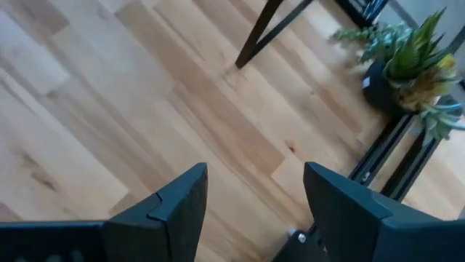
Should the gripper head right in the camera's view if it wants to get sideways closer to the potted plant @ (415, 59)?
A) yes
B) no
A
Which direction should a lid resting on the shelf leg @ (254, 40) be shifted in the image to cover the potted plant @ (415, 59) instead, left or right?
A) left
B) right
B
